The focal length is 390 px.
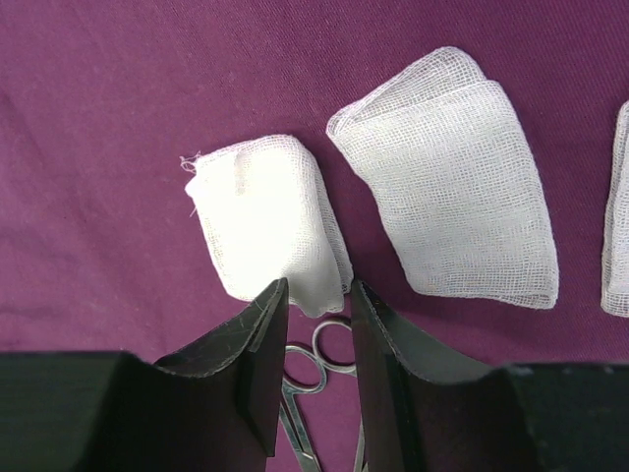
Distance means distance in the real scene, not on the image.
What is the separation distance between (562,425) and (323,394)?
16.4 centimetres

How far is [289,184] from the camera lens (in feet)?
0.43

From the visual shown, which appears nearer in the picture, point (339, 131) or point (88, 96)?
point (339, 131)

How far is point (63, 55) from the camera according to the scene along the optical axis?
148 millimetres

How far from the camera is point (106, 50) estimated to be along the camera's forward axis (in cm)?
14.0

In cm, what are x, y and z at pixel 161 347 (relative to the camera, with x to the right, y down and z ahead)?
(-8.8, 5.8, 21.1)

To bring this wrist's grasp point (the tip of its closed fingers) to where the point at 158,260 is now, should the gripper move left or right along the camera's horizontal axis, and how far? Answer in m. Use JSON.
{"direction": "left", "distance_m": 0.076}

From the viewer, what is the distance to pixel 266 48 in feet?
0.39

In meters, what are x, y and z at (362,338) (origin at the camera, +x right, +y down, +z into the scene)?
(0.011, 0.027, 0.107)

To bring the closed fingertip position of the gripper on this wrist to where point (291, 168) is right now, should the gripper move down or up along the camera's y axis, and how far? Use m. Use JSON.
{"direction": "up", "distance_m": 0.042}

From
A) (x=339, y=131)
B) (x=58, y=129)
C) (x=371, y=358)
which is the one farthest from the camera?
(x=58, y=129)

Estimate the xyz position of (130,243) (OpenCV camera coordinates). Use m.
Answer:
(-0.091, 0.001, 0.183)

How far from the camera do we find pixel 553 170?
10.7 centimetres

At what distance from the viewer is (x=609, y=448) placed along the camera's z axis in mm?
29

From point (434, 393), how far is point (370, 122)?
8.5 cm

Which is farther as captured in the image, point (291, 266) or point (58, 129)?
point (58, 129)

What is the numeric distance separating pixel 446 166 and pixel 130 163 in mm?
127

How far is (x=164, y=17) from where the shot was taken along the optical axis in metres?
0.13

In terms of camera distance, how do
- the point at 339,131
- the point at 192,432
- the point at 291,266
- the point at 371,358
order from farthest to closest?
the point at 291,266
the point at 339,131
the point at 371,358
the point at 192,432

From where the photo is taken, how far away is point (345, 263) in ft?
0.47

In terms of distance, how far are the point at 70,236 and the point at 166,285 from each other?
57mm

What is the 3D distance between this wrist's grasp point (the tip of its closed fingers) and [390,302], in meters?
0.03

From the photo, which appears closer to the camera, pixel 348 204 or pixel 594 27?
pixel 594 27

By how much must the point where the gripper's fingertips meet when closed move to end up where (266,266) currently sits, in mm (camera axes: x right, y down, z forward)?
(-20, -8, 2)

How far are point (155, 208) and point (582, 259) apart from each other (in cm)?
16.0

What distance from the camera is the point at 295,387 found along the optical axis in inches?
7.28

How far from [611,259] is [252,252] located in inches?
4.63
